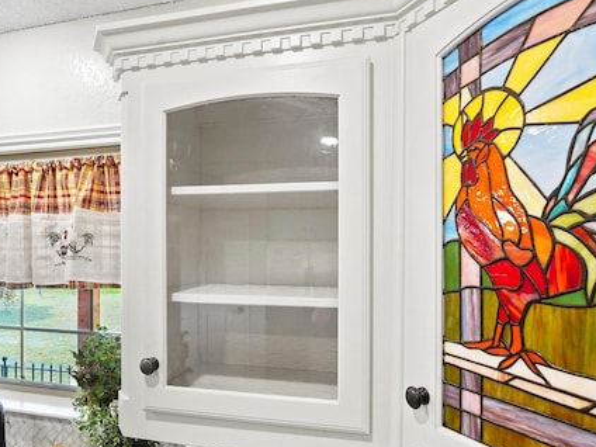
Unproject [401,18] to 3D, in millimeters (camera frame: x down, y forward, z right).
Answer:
(-377, 838, 191)

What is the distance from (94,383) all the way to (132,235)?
514 millimetres

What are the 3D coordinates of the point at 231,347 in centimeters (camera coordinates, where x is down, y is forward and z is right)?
(28, 96, -15)

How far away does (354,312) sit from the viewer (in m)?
0.83

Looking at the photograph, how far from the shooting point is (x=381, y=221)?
83 cm

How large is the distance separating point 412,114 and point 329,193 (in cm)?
21

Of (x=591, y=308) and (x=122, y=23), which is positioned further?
(x=122, y=23)

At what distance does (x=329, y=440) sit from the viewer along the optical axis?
0.84m

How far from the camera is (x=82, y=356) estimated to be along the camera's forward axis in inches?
48.3

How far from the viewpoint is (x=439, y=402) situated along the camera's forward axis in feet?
2.29

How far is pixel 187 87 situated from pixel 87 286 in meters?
0.80

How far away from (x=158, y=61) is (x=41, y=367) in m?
1.26

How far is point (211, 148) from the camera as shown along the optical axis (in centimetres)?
99

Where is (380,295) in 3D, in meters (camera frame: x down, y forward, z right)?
(0.14, 0.83, 0.16)

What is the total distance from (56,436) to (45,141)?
0.98 meters

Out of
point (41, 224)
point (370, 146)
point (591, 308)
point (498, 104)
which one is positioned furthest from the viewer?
point (41, 224)

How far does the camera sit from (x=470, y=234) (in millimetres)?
662

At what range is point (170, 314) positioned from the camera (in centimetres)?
95

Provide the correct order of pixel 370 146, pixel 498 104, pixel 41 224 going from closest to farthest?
pixel 498 104 < pixel 370 146 < pixel 41 224

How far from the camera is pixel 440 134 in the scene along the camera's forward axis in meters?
0.73

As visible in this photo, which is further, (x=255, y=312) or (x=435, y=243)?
(x=255, y=312)

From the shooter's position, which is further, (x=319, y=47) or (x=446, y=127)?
(x=319, y=47)

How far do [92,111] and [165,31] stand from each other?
620 millimetres
